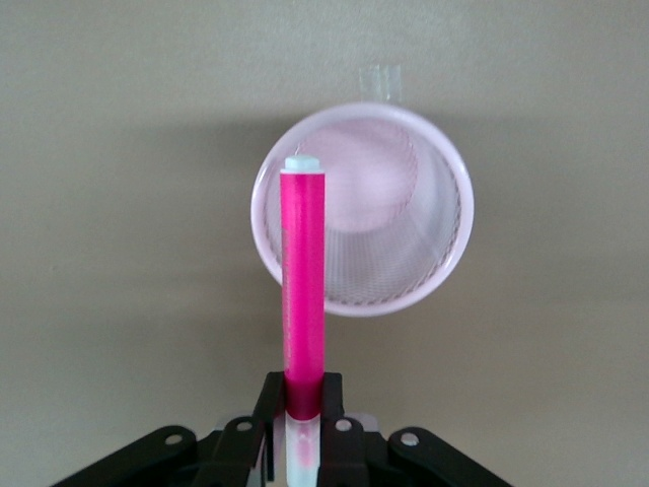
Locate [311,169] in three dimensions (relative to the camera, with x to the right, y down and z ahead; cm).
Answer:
(-0.5, -2.5, 12.7)

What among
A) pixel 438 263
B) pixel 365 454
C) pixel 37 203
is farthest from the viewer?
pixel 37 203

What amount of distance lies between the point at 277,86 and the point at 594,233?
0.742ft

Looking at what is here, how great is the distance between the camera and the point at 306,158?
0.129 metres

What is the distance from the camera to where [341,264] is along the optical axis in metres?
0.216

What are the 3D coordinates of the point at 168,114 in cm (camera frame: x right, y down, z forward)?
(-9.5, -8.0, 23.3)

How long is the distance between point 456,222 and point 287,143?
7.8 centimetres

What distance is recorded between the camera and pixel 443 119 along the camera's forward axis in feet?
0.765

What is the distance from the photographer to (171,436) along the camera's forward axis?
0.109 m

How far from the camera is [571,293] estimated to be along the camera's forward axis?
0.278 metres

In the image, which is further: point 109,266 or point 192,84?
point 109,266

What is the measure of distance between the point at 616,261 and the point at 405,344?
0.512ft

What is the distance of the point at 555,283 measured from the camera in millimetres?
275

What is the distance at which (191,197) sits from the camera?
252 millimetres

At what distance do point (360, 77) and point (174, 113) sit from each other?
0.366 ft

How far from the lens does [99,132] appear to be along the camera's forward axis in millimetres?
237

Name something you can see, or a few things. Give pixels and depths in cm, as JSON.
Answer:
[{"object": "magenta-pink marker", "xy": [303, 273], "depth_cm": 13.2}]

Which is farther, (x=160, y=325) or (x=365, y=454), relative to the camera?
(x=160, y=325)
